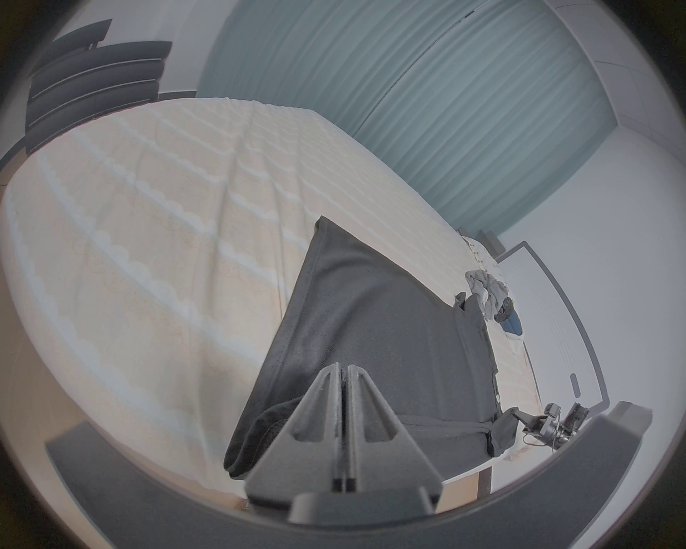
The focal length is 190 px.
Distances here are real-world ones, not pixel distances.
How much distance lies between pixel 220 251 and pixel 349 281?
15.4cm

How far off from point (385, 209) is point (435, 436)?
520mm

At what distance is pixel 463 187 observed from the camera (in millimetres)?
1398

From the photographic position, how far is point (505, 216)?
4.847 feet

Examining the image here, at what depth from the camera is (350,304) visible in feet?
0.715

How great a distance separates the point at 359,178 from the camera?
1.765 ft

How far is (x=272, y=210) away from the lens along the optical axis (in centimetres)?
23.4

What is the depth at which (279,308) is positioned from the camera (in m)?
0.174

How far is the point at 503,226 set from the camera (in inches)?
61.58

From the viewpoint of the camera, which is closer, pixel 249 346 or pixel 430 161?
pixel 249 346

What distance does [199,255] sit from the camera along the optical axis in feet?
0.478

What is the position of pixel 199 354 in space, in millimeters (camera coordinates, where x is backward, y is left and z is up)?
(-110, 105, -59)

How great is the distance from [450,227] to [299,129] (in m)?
1.239

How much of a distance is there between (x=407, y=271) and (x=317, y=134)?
0.631m

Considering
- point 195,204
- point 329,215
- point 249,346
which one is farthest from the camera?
point 329,215

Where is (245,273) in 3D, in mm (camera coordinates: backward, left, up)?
(-170, 94, 1)

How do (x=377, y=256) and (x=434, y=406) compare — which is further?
(x=377, y=256)

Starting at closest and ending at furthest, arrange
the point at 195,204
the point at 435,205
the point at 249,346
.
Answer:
the point at 249,346 < the point at 195,204 < the point at 435,205

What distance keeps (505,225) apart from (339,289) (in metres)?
2.267

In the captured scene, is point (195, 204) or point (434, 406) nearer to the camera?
point (195, 204)

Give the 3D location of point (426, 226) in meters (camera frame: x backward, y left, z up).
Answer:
(-0.725, -0.355, 0.202)

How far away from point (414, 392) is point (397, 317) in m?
0.107

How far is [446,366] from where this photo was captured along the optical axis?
0.897 ft
